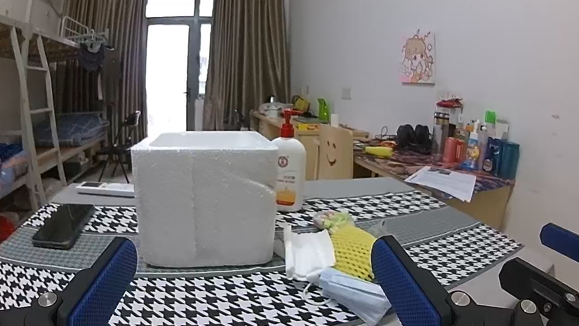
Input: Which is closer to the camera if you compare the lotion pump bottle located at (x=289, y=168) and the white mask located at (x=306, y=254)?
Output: the white mask
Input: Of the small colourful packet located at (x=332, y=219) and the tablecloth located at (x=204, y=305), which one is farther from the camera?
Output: That's the small colourful packet.
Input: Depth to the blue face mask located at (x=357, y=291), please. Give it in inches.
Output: The blue face mask located at (x=357, y=291) sits about 10.4 in away.
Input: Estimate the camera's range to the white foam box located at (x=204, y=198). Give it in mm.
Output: Roughly 338 mm.
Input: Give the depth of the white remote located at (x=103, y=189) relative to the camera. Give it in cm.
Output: I'd say 58.7 cm.
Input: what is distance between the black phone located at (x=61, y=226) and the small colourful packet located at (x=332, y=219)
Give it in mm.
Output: Estimated: 470 mm.
